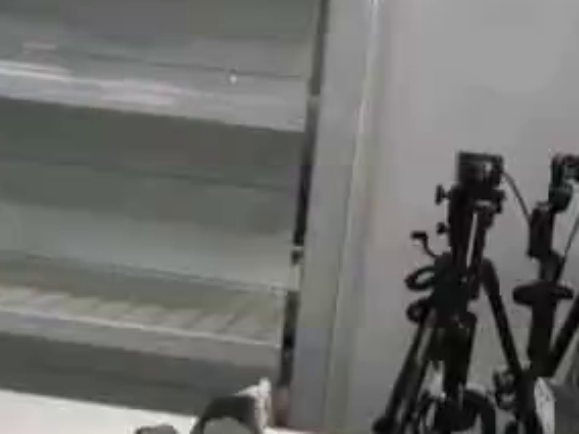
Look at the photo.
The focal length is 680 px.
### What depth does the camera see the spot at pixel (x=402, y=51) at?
1.51 m.

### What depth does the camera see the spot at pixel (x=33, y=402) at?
0.60 m.

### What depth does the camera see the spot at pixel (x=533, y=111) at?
1.48 m.

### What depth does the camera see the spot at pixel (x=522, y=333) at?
1.32 m.

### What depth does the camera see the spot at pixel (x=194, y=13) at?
1.46 m.

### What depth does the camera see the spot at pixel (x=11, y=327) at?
1.12 m.

